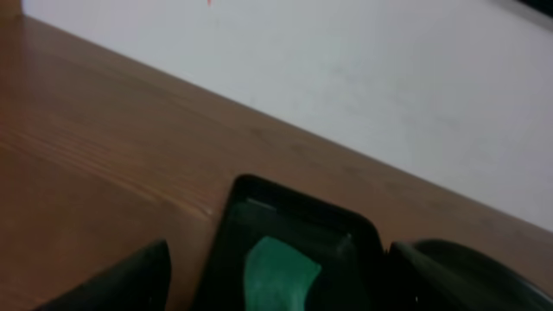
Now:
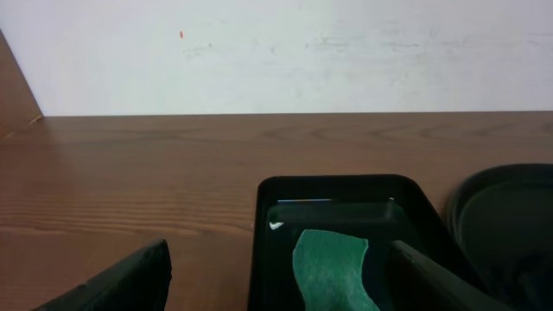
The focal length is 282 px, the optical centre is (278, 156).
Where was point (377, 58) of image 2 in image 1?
[376, 104]
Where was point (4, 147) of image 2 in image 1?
out of view
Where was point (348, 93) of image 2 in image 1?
[339, 124]
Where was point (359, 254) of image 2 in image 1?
[309, 277]
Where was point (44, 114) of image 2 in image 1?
[24, 12]
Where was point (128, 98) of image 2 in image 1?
[127, 37]
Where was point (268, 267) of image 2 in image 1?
[218, 260]
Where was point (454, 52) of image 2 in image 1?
[440, 127]
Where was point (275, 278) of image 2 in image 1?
[222, 273]
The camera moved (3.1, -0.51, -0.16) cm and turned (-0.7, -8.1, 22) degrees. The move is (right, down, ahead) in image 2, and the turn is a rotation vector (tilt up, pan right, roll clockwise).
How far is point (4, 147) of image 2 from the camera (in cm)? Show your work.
Match in image 1: out of view, so can't triangulate
Depth by eye: about 49.9 cm
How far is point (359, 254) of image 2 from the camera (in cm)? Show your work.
Match in image 1: (309, 277)
Lens distortion: small
Without the rotation = (309, 277) rotated by (0.7, 8.1, -22) degrees = (393, 249)
Parallax in x = 393 - 359 = 34 px
Pixels from centre = 393 - 278 = 115 px
Depth = (focal length * move right - pixels from centre * move ahead) / parallax = (282 * 3.1 - 115 * (-0.16)) / 34 = (874.2 - (-18.4)) / 34 = 892.6 / 34 = 26.3 cm
